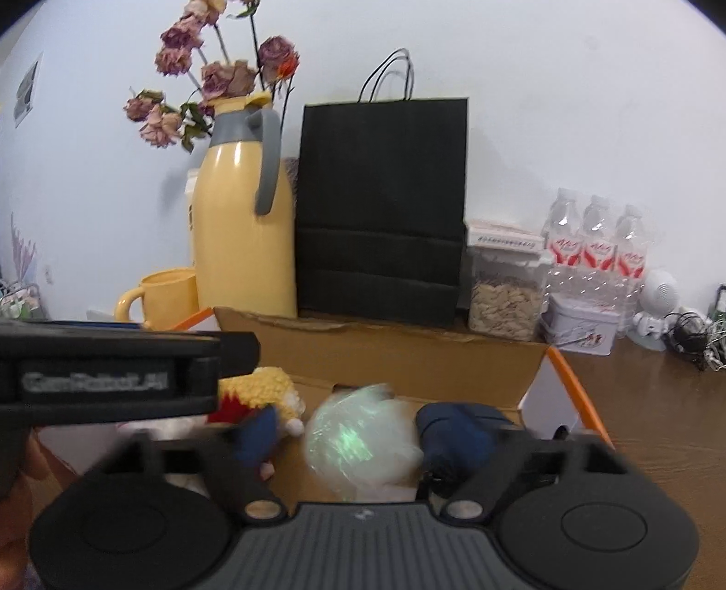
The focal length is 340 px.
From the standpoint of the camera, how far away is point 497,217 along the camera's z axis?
531 millimetres

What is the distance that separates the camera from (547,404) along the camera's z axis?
8.97 inches

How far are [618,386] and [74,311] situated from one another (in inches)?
63.78

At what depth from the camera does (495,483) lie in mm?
61

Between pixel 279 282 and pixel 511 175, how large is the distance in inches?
15.77

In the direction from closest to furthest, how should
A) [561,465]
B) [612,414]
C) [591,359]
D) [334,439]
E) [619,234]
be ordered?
[561,465], [334,439], [612,414], [591,359], [619,234]

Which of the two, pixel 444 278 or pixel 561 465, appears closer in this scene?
pixel 561 465

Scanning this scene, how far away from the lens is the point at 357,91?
53.5 centimetres

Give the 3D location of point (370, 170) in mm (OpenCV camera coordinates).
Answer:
(10, -178, 469)

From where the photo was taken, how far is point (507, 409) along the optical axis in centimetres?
28.2

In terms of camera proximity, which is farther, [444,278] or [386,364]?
[444,278]

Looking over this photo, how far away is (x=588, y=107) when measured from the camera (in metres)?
0.422

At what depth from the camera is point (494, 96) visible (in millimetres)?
472

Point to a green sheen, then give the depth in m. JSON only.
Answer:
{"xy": [357, 440], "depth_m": 0.130}

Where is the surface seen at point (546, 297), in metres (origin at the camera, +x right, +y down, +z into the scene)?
(0.273, -0.001, 0.460)

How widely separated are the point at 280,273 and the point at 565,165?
48.0 cm

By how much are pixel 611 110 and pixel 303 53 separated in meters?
0.567

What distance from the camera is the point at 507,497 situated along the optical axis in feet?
0.190
